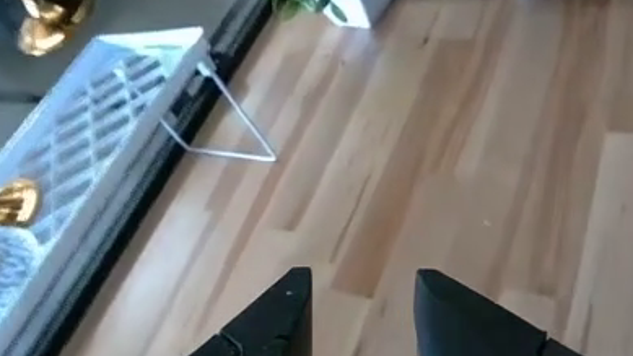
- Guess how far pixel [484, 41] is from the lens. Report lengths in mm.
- 522 mm
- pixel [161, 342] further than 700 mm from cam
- No
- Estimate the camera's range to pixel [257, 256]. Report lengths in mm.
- 462 mm
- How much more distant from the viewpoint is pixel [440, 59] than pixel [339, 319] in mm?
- 137 mm
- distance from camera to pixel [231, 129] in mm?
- 587 mm
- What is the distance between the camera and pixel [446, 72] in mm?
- 516 mm
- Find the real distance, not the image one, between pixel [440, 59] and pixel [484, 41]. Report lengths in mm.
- 44 mm
